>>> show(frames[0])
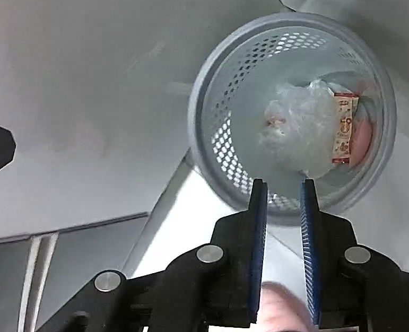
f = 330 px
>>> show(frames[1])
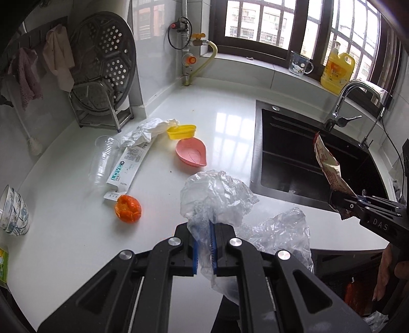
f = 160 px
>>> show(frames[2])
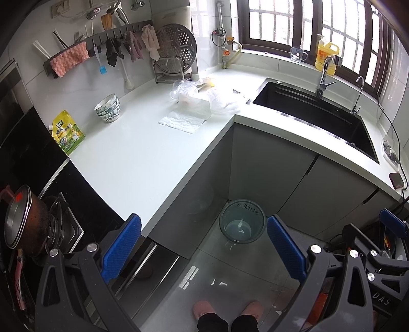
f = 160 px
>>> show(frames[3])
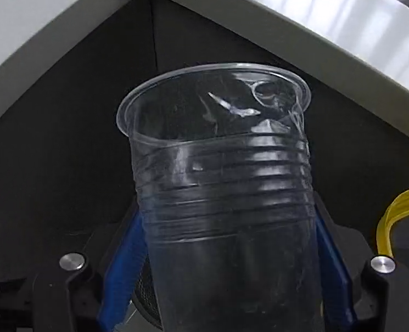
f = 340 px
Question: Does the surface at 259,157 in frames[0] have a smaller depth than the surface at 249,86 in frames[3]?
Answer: No

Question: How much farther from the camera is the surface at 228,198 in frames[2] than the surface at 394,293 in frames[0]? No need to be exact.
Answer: 41 inches

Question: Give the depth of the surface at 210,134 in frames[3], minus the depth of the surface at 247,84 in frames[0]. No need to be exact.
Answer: -16 inches

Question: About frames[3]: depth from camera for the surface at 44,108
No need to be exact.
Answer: 10 inches

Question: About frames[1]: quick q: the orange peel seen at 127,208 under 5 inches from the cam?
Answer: No

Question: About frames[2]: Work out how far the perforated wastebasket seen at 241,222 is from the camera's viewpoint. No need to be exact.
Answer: 41 inches

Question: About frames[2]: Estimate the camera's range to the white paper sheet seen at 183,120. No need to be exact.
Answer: 21 inches

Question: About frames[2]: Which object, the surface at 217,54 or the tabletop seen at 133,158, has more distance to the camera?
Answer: The surface at 217,54

